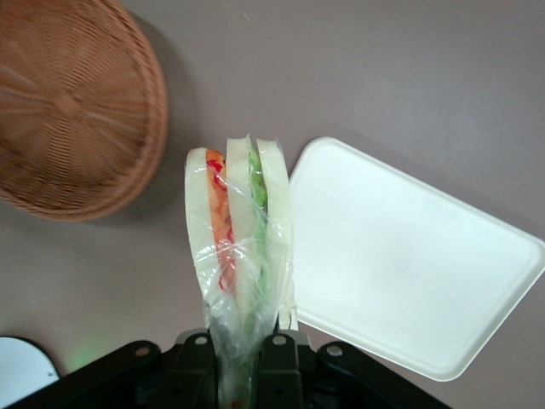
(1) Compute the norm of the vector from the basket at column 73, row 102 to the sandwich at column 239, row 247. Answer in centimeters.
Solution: about 41.0 cm
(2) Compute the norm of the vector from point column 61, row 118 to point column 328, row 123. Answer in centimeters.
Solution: about 35.1 cm
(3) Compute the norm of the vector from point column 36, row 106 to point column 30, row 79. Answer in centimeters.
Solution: about 3.4 cm
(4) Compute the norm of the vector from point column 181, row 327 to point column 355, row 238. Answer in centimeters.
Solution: about 31.0 cm
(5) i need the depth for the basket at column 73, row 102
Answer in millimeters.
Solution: about 427 mm
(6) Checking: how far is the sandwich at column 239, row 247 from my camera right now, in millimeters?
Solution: about 139 mm
